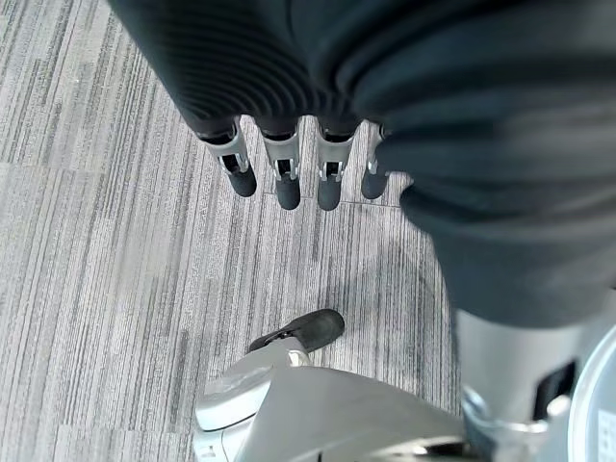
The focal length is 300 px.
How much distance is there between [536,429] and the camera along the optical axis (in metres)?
0.076

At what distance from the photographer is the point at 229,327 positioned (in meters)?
0.534

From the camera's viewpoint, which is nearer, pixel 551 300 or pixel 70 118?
pixel 551 300

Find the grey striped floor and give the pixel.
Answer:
(95,289)

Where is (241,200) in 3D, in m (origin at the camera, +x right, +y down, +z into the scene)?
(-0.140, -0.090, 0.568)

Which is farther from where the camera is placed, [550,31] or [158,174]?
[158,174]

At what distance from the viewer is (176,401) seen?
0.513 meters

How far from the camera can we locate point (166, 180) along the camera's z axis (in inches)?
22.15

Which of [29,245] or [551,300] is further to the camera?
[29,245]

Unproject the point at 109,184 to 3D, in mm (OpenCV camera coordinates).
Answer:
(-377, -117, 554)

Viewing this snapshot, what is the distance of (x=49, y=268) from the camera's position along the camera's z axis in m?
0.525

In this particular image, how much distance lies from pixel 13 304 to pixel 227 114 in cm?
65.6

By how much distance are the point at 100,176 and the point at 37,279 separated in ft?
0.683

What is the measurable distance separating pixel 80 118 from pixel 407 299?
70.1 cm

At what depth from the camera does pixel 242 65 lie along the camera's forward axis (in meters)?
0.070

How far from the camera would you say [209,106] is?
8.9 cm

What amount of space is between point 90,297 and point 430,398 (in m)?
0.622

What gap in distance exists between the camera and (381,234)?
1.862 feet
